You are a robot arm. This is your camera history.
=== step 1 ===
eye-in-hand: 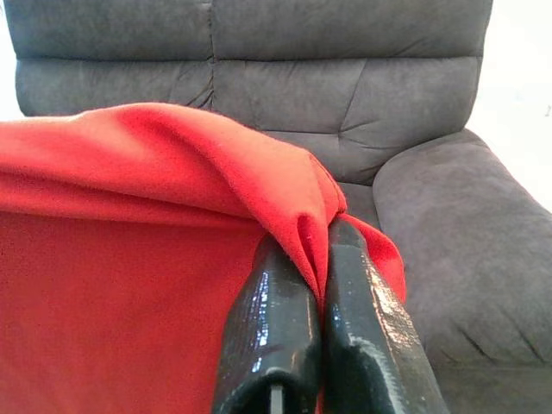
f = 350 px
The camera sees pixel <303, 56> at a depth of 909 mm.
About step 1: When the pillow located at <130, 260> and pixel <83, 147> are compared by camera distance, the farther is the pillow located at <130, 260>.
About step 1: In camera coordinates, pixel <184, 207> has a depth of 96 mm.
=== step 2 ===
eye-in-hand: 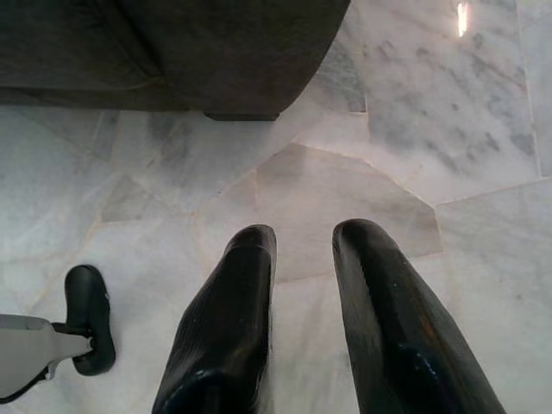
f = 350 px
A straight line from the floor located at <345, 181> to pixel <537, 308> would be 432 mm long.
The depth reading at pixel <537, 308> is 651 mm.
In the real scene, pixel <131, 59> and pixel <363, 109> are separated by 459 mm, point to point.
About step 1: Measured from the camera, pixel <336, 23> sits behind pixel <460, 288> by 384 mm.
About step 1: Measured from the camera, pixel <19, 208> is 101 mm away.
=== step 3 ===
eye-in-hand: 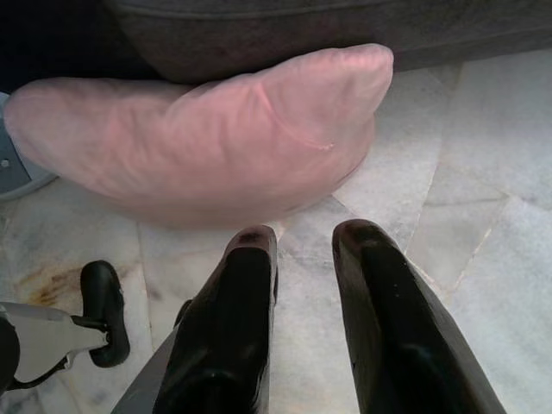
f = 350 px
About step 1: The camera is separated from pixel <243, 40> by 920 mm.
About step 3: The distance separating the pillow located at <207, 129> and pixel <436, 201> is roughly 463 mm.
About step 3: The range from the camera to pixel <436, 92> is 643 mm.
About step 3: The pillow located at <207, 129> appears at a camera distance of 353 mm.
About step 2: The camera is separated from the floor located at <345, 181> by 669 mm.
